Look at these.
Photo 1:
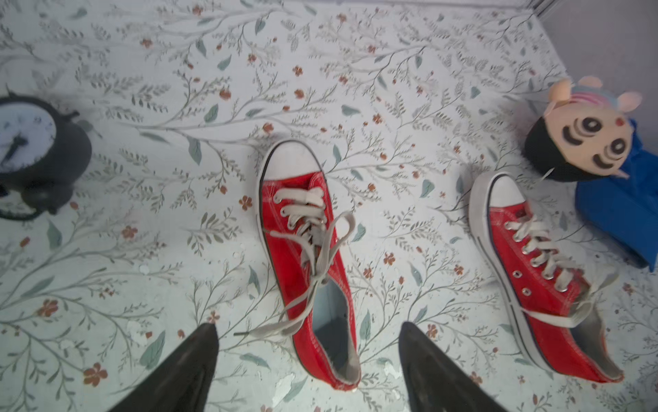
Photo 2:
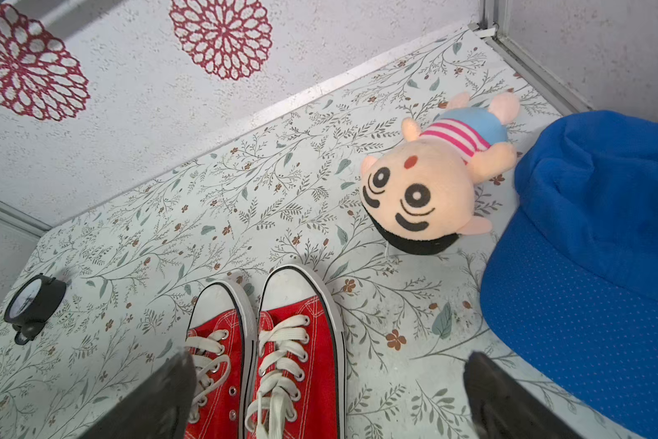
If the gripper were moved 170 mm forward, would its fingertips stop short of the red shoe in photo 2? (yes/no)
No
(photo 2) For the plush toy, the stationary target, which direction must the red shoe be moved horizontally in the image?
right
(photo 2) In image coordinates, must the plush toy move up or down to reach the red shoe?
down
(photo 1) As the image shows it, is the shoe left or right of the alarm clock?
right
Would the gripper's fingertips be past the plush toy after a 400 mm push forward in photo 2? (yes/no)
Yes
